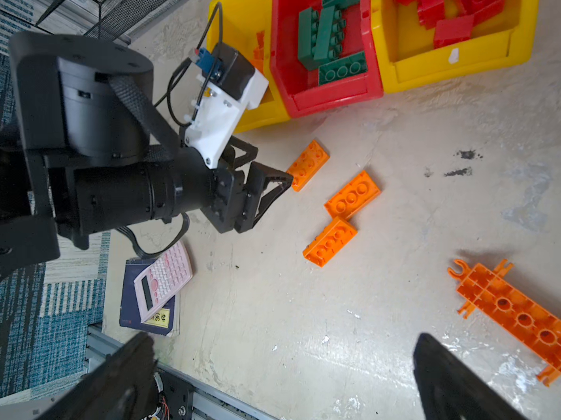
To line the gripper up with the orange brick at (339, 232), it needs to move 0.07 meters right.
In the gripper's forward direction, the gap from the tips to the orange brick at (339, 232) measures 0.21 meters.
